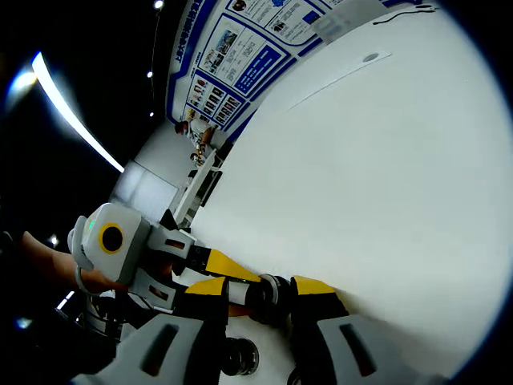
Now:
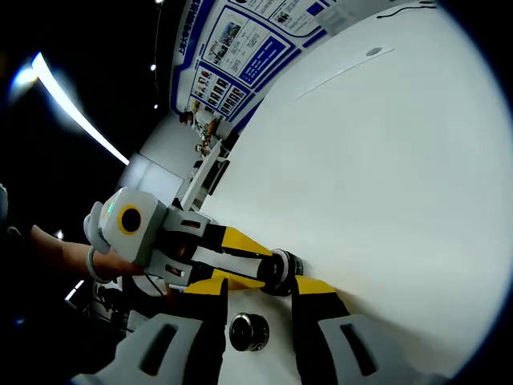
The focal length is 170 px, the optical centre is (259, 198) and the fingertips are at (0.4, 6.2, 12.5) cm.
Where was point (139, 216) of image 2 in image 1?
[120, 234]
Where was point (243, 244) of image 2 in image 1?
[228, 268]
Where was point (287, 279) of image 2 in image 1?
[277, 305]
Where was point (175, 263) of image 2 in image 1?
[158, 285]
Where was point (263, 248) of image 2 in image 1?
[250, 273]
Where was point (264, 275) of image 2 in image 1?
[253, 302]
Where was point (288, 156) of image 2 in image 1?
[280, 170]
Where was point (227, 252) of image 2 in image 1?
[213, 275]
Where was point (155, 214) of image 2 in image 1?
[138, 232]
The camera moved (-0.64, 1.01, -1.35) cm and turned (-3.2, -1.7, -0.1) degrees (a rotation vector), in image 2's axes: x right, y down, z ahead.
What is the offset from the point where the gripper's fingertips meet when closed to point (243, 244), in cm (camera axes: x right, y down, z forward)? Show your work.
Match in image 1: (228, 268)
Lens distortion: too large to triangulate
Depth ≈ 14.3 cm
Right of the camera = (x - centre x) · depth / focal length = (243 - 259) · 14.3 / 170 = -1.3 cm
Down from the camera = (y - centre y) · depth / focal length = (244 - 198) · 14.3 / 170 = 3.9 cm
From the fingertips = (right, down, depth) - fingertips = (-1.3, 3.9, 14.3) - (0.4, 6.2, 12.5) = (-1.7, -2.3, 1.8) cm
Would the fingertips close on that exact spot? no
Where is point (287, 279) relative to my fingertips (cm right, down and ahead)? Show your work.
Match in image 1: (277, 305)
Lens distortion: too large to triangulate
Depth ≈ 12.1 cm
Right of the camera ≈ 2.2 cm
Down from the camera ≈ 6.3 cm
From the fingertips = (right, down, depth) - fingertips = (2.2, 6.3, 12.1) - (0.4, 6.2, 12.5) = (1.8, 0.1, -0.4) cm
Would the fingertips close on that exact spot? yes
